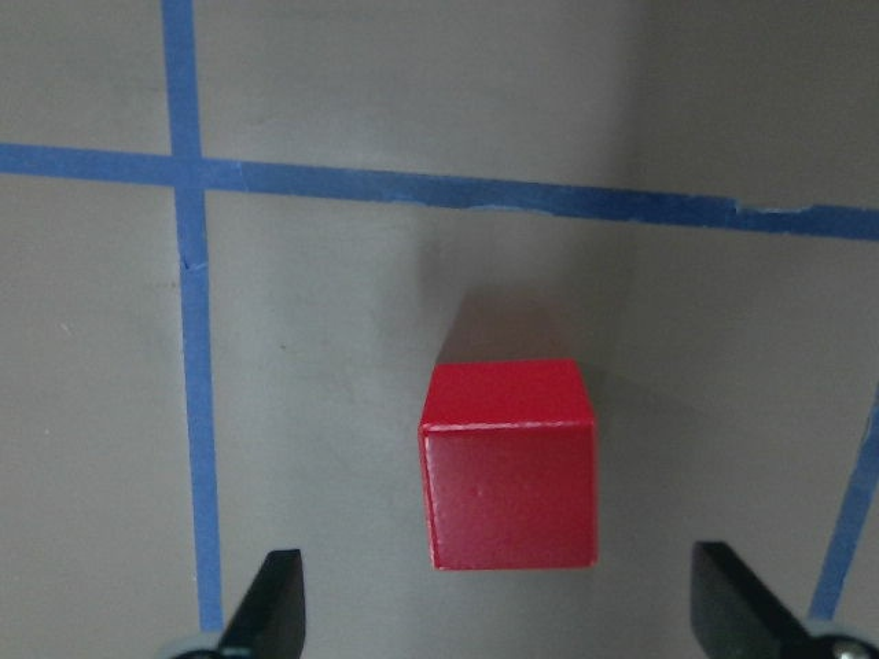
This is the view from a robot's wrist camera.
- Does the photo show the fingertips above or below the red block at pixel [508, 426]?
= below
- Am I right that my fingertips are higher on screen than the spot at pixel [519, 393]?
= no
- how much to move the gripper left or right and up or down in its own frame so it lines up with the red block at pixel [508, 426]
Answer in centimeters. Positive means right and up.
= (0.5, 3.0)
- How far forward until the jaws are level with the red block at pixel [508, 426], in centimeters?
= 1.7
